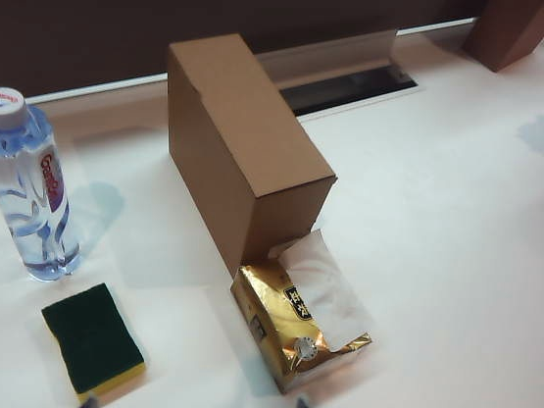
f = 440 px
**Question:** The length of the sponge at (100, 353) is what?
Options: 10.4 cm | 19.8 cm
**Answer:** 10.4 cm

